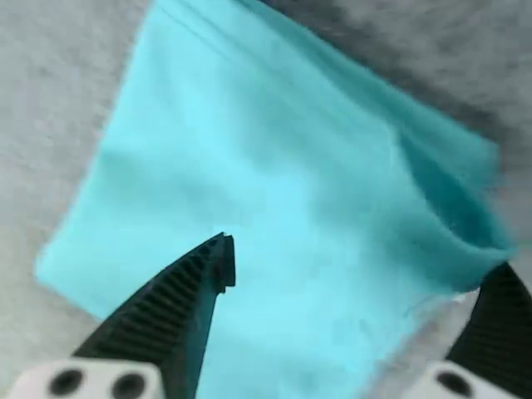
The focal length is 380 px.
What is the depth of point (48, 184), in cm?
25.2
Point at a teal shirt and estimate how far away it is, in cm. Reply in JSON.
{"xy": [273, 191], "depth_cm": 17.1}
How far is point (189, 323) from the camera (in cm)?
9.3
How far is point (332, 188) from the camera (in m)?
0.158
